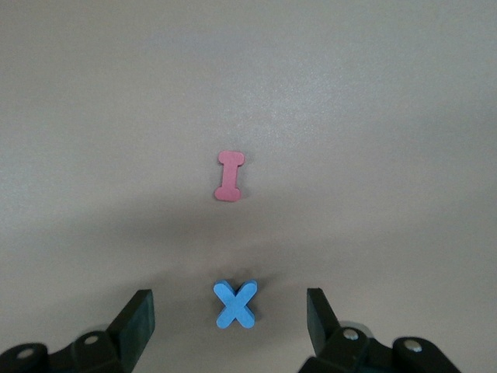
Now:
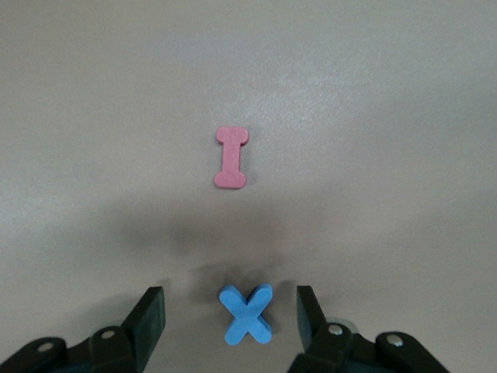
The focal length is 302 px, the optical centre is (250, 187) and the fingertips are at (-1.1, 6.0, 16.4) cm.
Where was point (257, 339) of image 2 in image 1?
[242, 325]
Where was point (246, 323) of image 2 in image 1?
[234, 311]
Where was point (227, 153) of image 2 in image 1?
[226, 172]
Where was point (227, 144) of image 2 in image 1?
[226, 165]
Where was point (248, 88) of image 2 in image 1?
[247, 118]
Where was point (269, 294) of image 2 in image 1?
[254, 288]
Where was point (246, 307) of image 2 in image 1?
[235, 298]
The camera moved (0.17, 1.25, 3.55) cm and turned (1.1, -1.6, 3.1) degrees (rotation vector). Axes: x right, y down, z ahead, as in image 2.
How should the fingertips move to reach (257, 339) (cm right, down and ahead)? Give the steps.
Match in image 1: (242, 325)
Lens distortion: small
Corrected for the turn = (242, 325) rotated by (-1.1, 1.6, -3.1) degrees = (258, 332)
Disparity in y = 332 - 339 = -7 px, too small to triangulate
Estimated depth: about 16.4 cm
Right of the camera = (x - centre x) * depth / focal length = (257 - 250) * 16.4 / 302 = 0.4 cm
Down from the camera = (y - centre y) * depth / focal length = (339 - 187) * 16.4 / 302 = 8.3 cm
Offset = (right, down, depth) - fingertips = (0.4, 8.3, 16.4) - (-1.1, 6.0, 16.4) = (1.5, 2.3, 0.0) cm
If I closed now, would that point be between the fingertips? no
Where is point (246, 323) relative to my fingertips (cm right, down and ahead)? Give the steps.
Match in image 1: (234, 311)
Lens distortion: small
Corrected for the turn = (234, 311) rotated by (-1.1, 1.6, -3.1) degrees = (249, 318)
Disparity in y = 318 - 323 = -5 px, too small to triangulate
Estimated depth: about 16.3 cm
Right of the camera = (x - centre x) * depth / focal length = (246 - 250) * 16.3 / 302 = -0.2 cm
Down from the camera = (y - centre y) * depth / focal length = (323 - 187) * 16.3 / 302 = 7.3 cm
Offset = (right, down, depth) - fingertips = (-0.2, 7.3, 16.3) - (-1.1, 6.0, 16.4) = (0.9, 1.3, -0.1) cm
If I closed now, would that point be between the fingertips? maybe
